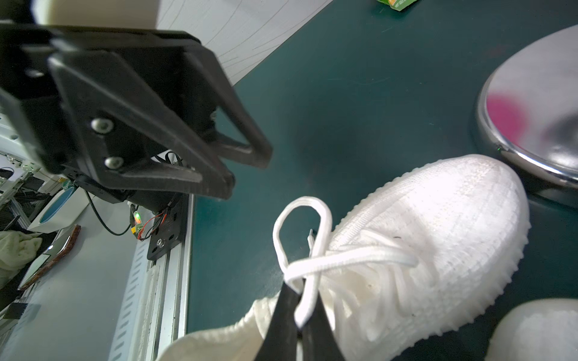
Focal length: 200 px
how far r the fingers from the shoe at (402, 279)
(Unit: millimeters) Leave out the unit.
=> 56
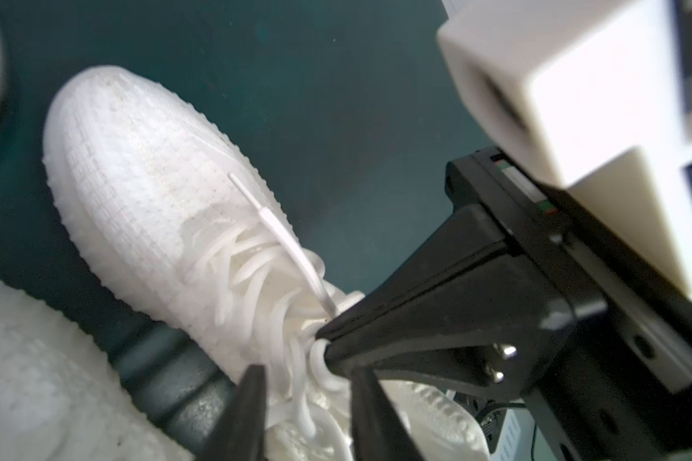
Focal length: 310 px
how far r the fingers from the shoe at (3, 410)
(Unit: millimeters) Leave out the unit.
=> 92
